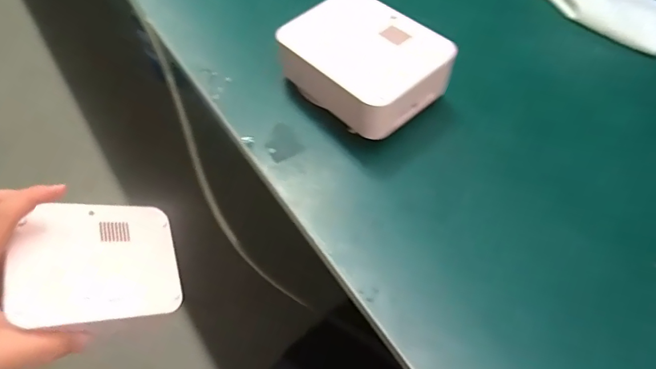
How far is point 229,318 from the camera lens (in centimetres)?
104.1

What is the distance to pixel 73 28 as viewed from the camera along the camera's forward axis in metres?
2.044

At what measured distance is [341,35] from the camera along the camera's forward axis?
1.256 feet

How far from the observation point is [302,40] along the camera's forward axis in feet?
1.242

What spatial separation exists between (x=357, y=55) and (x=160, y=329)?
845mm

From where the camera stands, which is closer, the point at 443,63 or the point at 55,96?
the point at 443,63

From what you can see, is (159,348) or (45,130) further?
(45,130)

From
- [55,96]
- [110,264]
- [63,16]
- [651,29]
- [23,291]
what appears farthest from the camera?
[63,16]

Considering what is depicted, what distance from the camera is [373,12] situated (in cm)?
39.9

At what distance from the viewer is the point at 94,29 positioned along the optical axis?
81.59 inches

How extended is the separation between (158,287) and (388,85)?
0.245 metres

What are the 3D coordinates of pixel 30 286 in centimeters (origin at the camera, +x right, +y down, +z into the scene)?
(-21.1, 7.2, 30.9)

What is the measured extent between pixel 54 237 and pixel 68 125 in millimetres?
1285

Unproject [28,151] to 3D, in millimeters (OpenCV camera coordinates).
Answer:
(-963, -106, 1385)

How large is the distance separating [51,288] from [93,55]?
214.0 centimetres

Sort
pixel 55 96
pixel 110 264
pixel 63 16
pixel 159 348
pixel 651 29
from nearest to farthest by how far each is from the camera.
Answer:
pixel 110 264
pixel 651 29
pixel 159 348
pixel 55 96
pixel 63 16

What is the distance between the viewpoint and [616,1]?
467 mm

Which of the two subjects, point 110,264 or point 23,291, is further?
point 110,264

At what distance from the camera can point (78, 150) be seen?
145.5 centimetres

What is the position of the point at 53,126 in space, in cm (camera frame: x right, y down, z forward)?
(-89.4, -18.9, 140.7)

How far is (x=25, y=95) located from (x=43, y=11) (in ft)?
2.867

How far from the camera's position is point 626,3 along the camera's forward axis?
1.528ft
